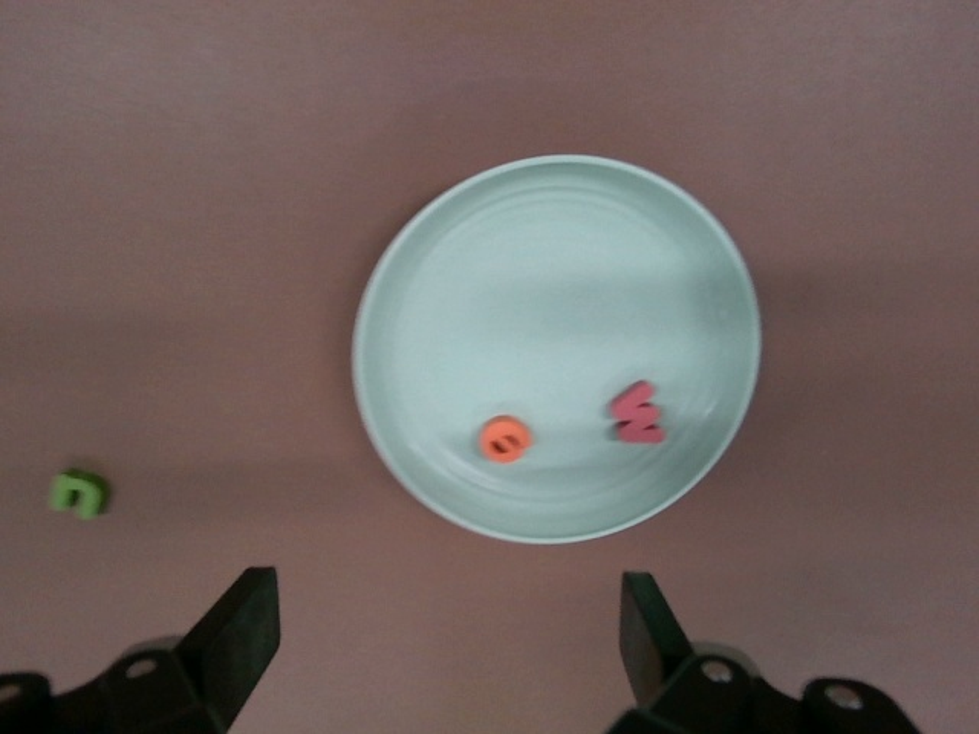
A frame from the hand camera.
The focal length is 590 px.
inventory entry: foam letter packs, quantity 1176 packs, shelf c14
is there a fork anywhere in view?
no, there's no fork in view.

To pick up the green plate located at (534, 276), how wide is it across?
Approx. 19.7 cm

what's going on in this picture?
a pale green plate with a small orange piece and a pinkish-red piece on it sits on a brownish surface, with a small green piece off to the left and two black gripper fingers at the bottom.

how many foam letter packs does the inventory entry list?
it lists 1176 packs.

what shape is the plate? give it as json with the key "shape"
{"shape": "round"}

